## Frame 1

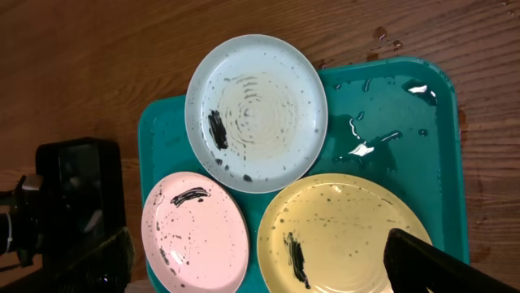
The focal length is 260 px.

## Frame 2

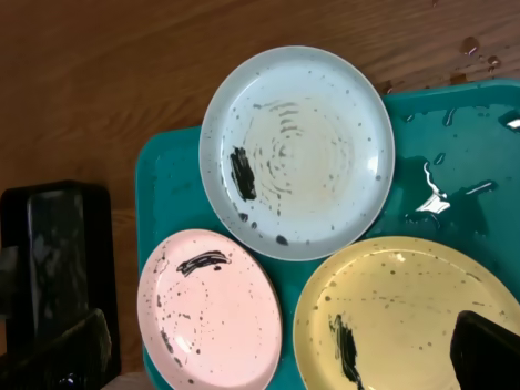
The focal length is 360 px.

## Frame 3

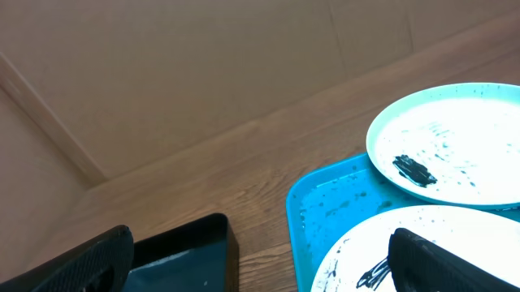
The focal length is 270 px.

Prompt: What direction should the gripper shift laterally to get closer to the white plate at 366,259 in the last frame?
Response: Right.

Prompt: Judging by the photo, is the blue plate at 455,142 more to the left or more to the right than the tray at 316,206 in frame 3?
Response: Right.

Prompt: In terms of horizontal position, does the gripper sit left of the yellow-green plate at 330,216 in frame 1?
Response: Yes.

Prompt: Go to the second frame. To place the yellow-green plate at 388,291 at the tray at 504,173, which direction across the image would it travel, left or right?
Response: Right.

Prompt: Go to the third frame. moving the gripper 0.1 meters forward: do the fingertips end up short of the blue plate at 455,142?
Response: Yes.

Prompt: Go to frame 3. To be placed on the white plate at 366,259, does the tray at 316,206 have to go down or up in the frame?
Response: Down.

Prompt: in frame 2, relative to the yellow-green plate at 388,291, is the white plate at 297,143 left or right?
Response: Left.

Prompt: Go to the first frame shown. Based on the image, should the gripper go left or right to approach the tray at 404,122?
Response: Right.

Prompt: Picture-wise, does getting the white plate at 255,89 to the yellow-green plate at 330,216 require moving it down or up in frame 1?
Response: Down.

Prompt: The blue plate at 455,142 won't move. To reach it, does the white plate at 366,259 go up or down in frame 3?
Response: Up.

